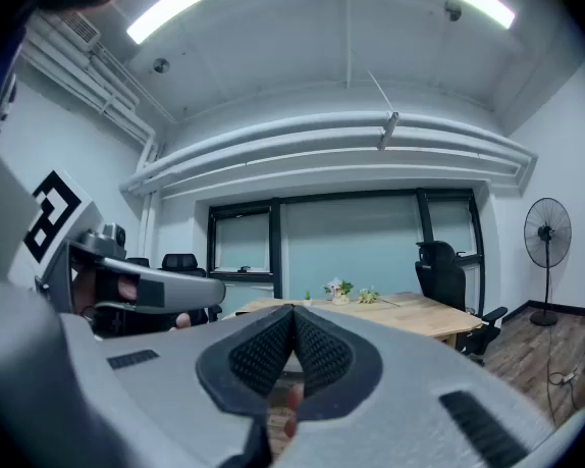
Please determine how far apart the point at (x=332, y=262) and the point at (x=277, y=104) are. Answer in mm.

~2027 millimeters.

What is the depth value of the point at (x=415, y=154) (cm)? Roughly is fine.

~114 centimeters.

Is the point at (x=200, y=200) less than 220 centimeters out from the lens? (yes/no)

Yes.

